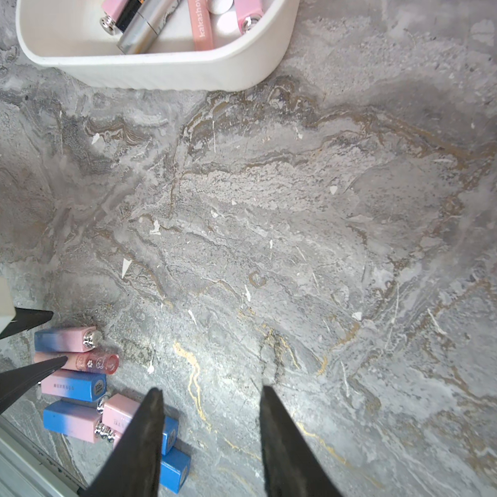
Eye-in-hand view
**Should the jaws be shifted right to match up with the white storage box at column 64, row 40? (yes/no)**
No

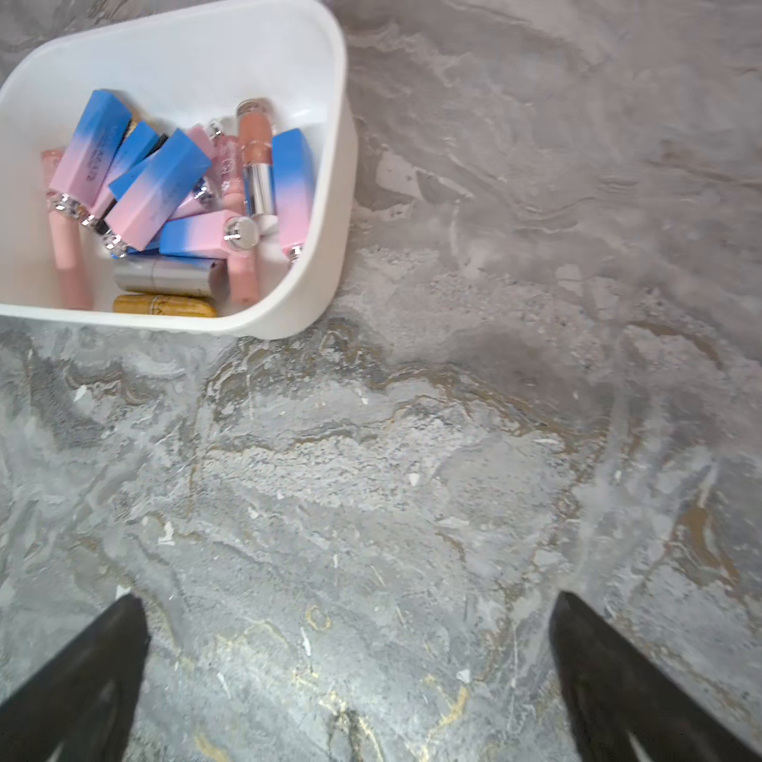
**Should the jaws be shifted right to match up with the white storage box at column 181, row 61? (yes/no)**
No

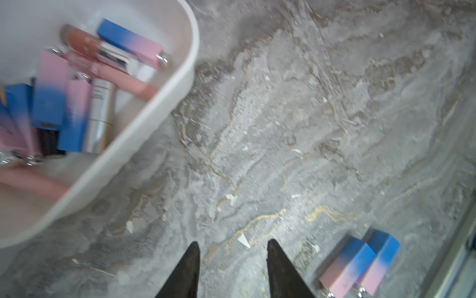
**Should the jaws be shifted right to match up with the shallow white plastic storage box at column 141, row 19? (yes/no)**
No

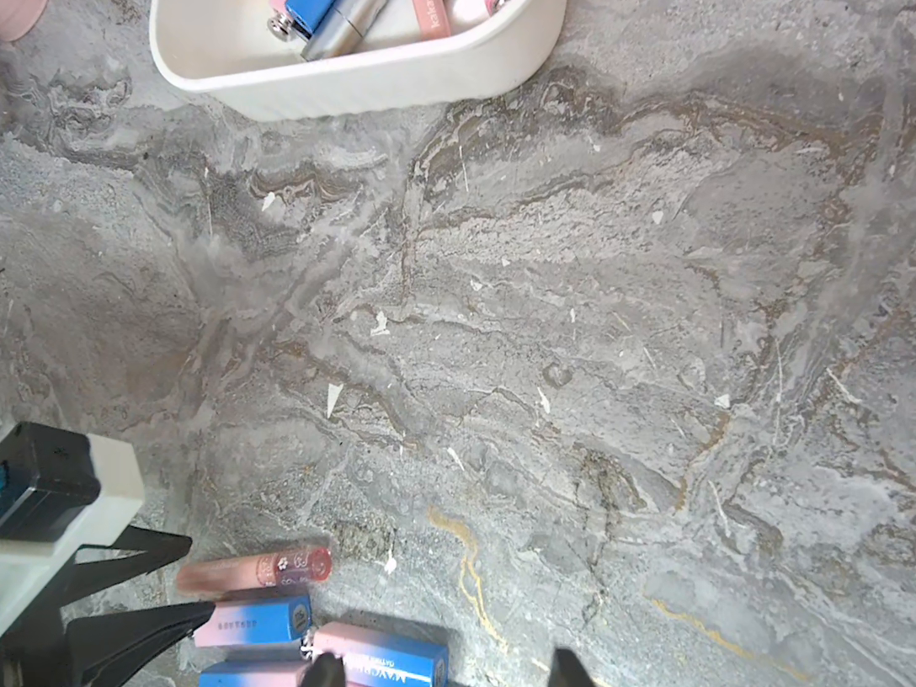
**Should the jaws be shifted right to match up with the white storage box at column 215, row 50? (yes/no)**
No

